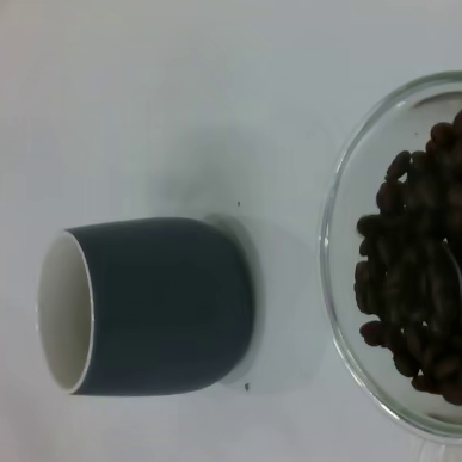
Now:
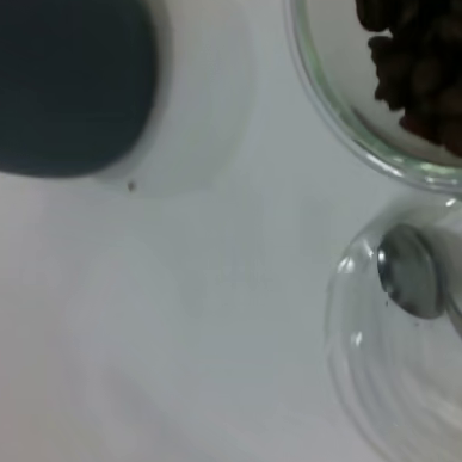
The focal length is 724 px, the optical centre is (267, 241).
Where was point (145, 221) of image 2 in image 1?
[262, 416]
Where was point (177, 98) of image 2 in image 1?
[272, 315]
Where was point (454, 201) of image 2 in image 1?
out of view
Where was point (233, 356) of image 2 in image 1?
out of view
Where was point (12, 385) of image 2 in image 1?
out of view
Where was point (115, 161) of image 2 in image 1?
[232, 368]
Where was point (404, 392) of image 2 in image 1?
out of view
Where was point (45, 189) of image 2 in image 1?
[181, 393]
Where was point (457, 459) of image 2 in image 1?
out of view
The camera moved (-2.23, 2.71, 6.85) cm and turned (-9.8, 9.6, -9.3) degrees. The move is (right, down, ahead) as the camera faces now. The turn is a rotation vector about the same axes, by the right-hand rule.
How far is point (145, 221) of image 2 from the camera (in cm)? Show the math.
In image 1: (262, 416)
Lens distortion: small
With the camera's turn undone = (262, 416) rotated by (9.8, -9.6, 9.3) degrees = (123, 278)
Shift in y = 278 - 221 = 57 px
Pixels from centre = 278 - 241 = 37 px
Depth = (focal length * move down - pixels from centre * move ahead) / shift = (724 * 2.71 - 37 * 6.85) / 57 = (1962.04 - 253.45) / 57 = 1708.59 / 57 = 30.0 cm
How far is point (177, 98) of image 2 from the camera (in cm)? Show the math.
In image 1: (272, 315)
Lens distortion: small
With the camera's turn undone = (272, 315) rotated by (9.8, -9.6, 9.3) degrees = (148, 181)
Shift in y = 181 - 98 = 83 px
Pixels from centre = 181 - 241 = -60 px
Depth = (focal length * move down - pixels from centre * move ahead) / shift = (724 * 2.71 - (-60) * 6.85) / 83 = (1962.04 - (-411)) / 83 = 2373.04 / 83 = 28.6 cm
